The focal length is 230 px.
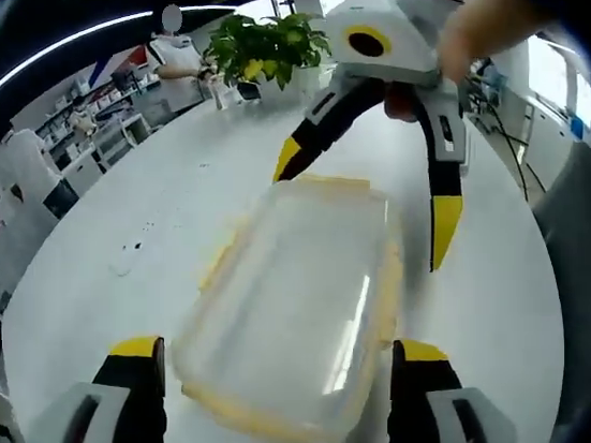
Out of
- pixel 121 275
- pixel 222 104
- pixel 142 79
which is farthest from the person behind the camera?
pixel 142 79

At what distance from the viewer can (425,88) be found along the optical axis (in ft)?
0.385

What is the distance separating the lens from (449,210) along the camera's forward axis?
0.382ft

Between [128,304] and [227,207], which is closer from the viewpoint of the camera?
[128,304]

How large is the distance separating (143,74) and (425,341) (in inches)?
178.66

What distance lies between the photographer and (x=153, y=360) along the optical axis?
0.216 feet

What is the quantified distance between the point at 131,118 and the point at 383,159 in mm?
2988

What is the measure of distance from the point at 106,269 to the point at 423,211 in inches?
18.10

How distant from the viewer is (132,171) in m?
0.543

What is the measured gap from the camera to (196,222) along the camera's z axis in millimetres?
296

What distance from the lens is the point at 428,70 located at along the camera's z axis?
9.6 centimetres

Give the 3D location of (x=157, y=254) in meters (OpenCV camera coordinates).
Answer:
(-0.187, 0.043, 0.264)

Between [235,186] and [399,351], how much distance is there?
31.7 centimetres

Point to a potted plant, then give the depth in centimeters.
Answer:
(268, 43), 44.9 centimeters

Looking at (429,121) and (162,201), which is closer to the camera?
(429,121)

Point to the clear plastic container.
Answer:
[300, 314]

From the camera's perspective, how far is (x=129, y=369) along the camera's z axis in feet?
0.178

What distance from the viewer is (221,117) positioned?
703mm

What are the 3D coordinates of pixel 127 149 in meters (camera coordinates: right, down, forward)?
(-2.063, -0.941, 2.151)

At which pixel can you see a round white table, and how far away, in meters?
(145,218), 0.335 meters
